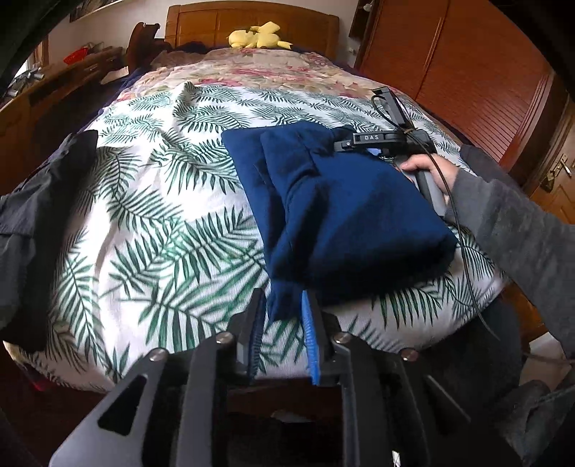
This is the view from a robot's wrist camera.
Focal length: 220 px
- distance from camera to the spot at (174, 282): 173 millimeters
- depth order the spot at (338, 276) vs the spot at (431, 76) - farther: the spot at (431, 76)
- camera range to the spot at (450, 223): 277 millimeters
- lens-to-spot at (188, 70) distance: 790 millimeters
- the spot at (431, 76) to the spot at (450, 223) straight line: 1173 millimeters
